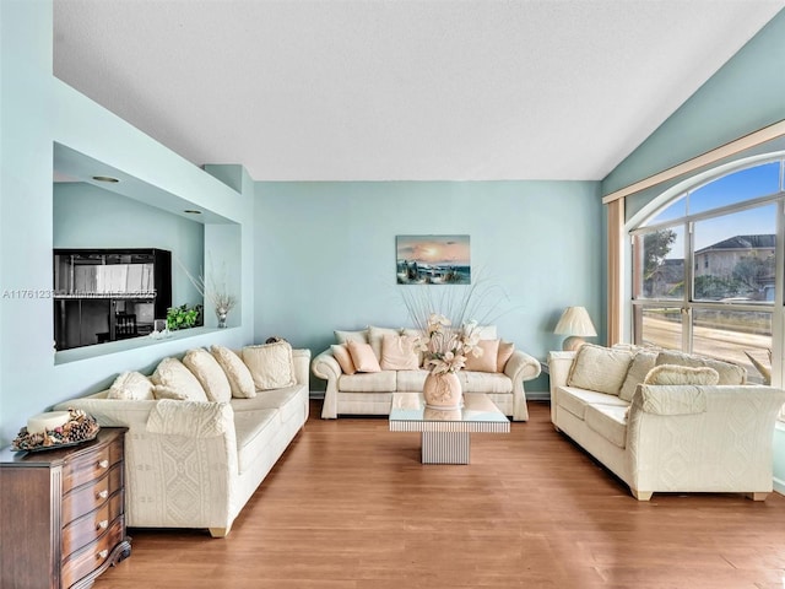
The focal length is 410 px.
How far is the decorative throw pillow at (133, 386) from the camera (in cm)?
250.2
